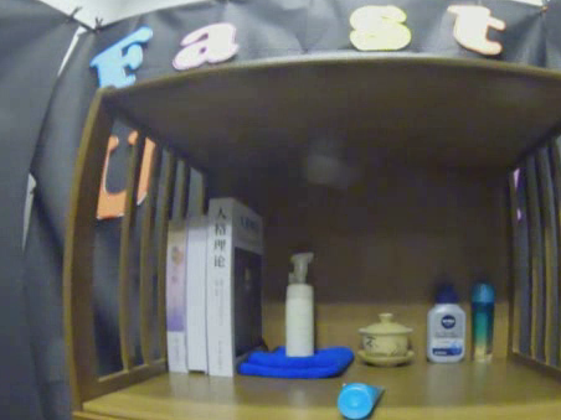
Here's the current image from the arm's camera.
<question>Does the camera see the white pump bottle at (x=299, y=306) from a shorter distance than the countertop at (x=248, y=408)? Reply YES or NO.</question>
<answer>NO</answer>
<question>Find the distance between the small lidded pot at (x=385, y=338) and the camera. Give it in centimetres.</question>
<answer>52.1 cm</answer>
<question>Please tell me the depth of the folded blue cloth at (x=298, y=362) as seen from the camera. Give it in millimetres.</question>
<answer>476 mm</answer>
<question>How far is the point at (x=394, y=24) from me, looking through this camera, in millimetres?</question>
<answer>1140 mm</answer>
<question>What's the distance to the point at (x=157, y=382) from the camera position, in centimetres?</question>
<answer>43.4 cm</answer>
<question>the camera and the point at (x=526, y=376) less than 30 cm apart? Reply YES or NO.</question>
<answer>NO</answer>
